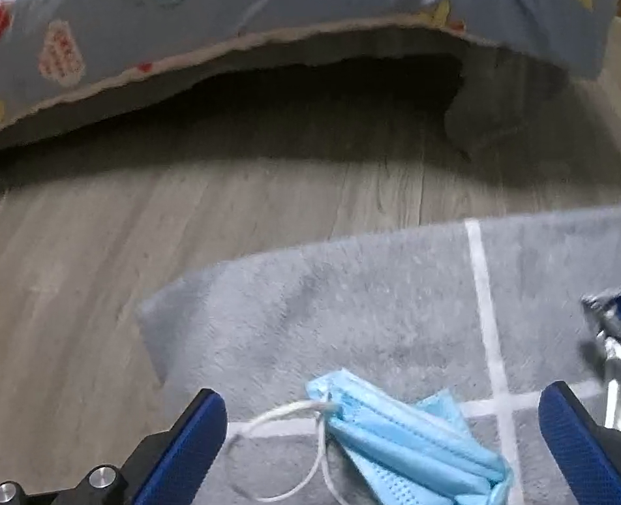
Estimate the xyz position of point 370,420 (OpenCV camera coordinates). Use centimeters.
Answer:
(2.1, 6.1, 13.6)

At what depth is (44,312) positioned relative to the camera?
597 millimetres

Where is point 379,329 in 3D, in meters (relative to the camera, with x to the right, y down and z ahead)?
(0.033, 0.037, 0.191)

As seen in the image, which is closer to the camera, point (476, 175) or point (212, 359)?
point (212, 359)

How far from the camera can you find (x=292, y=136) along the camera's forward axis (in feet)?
2.306

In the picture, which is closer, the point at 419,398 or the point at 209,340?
the point at 419,398

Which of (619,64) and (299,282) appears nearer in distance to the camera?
(299,282)

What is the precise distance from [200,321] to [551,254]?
197 millimetres

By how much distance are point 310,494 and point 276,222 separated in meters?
0.458

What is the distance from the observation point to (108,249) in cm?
64.2

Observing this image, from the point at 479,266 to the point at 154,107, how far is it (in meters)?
0.950

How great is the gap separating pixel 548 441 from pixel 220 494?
0.140 m

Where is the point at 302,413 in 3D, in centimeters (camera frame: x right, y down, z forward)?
(-0.5, 7.3, 17.3)

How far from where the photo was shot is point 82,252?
2.164 feet

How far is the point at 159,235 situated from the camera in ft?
2.062

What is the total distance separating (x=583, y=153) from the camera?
0.547 metres

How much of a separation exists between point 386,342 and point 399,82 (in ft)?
2.317

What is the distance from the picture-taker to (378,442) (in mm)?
130

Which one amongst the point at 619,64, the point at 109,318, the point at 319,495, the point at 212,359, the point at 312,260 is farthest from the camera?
the point at 619,64

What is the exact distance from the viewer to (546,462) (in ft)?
0.435

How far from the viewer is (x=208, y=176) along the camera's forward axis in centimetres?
68.7

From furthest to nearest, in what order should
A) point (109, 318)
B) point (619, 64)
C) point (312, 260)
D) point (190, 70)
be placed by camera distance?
point (619, 64)
point (190, 70)
point (109, 318)
point (312, 260)

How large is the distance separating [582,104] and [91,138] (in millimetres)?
1154
